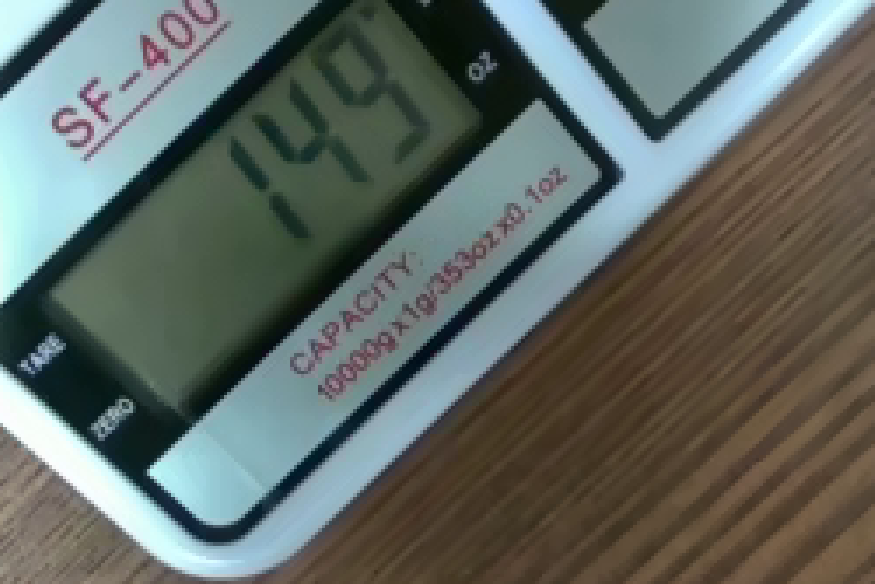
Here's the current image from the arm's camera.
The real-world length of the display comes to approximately 5.0 centimeters.
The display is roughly 2.0 centimeters across.
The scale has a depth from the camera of 12.5 centimeters.
